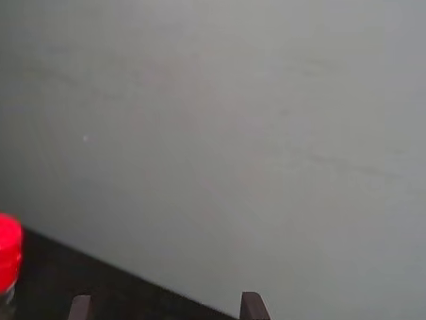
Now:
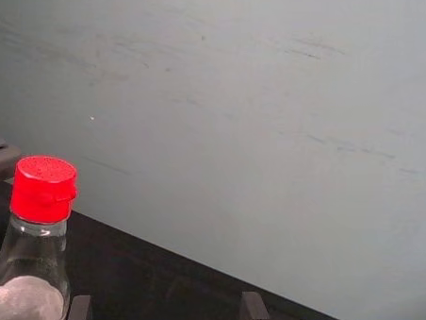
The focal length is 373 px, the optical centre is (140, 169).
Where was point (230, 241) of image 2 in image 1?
[229, 265]
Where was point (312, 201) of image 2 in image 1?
[314, 225]
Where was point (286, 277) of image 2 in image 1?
[288, 303]
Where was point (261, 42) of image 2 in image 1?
[257, 59]
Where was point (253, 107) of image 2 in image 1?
[251, 127]
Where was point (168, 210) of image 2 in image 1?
[164, 233]
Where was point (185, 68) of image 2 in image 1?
[179, 87]
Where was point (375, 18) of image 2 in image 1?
[375, 34]
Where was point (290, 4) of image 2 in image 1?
[286, 21]
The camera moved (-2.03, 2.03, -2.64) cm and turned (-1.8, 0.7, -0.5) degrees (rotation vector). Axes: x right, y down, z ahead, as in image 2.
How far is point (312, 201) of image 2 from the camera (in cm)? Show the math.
Same point in image 1: (314, 225)
Lens distortion: small
Corrected for the turn = (314, 225) rotated by (1.8, -0.7, 0.5) degrees = (307, 214)
Shift in y = 214 - 201 = 13 px
Pixels from centre = 214 - 169 = 45 px
Depth = (focal length * move down - pixels from centre * move ahead) / shift = (373 * 2.03 - 45 * (-2.64)) / 13 = (757.19 - (-118.8)) / 13 = 875.99 / 13 = 67.4 cm
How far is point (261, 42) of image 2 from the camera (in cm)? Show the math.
Same point in image 1: (257, 59)
Lens distortion: small
Corrected for the turn = (257, 59) rotated by (1.8, -0.7, 0.5) degrees = (254, 48)
Shift in x = 254 - 261 = -7 px, too small to triangulate
Depth: about 62.9 cm
